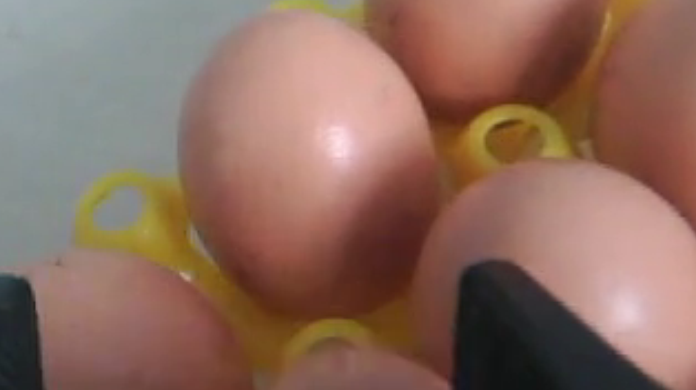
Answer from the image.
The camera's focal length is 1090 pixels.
### how wide would u say the brown egg @ (311, 182) is
Measure in cm.
4.1 centimeters.

